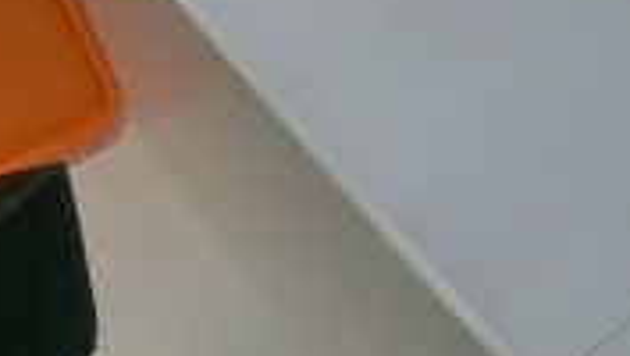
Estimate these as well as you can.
Any idea how far the surface at column 272, row 254 is from the surface at column 229, row 65, in cm? Just the number.
Answer: 6.6
How far is the surface at column 197, row 115 from me, looking through this camera, in cm? Just the number.
Answer: 19.9
How far apart are the surface at column 336, row 229 and the surface at column 571, row 172 in real space, point to point, in cm? Just the number.
Answer: 13.6
how much further back is the surface at column 272, row 254 compared to the surface at column 336, row 229
[cm] Just the number.
Answer: 5.4
the surface at column 297, row 275 further than 30cm from cam
Answer: no
